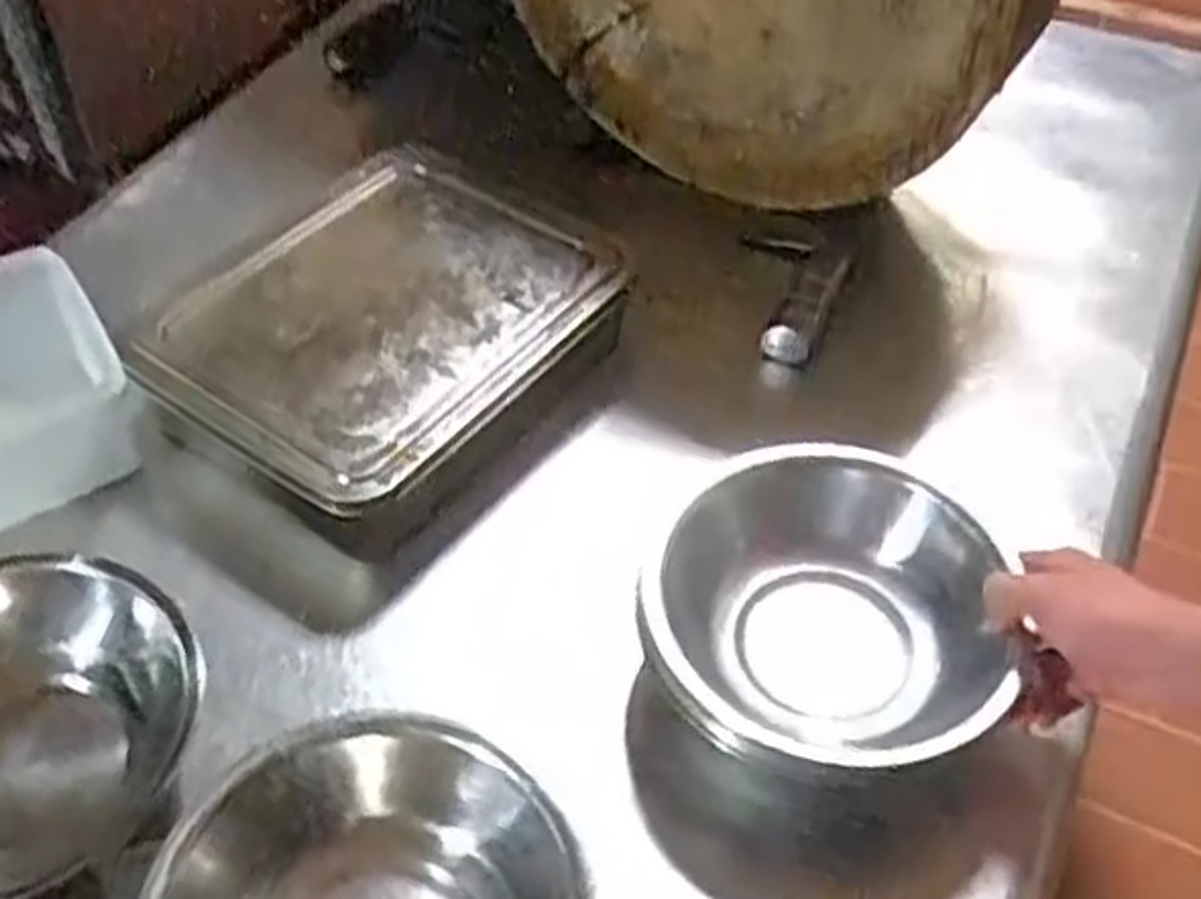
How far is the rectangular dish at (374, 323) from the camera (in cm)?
79.9
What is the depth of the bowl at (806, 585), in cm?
65.8
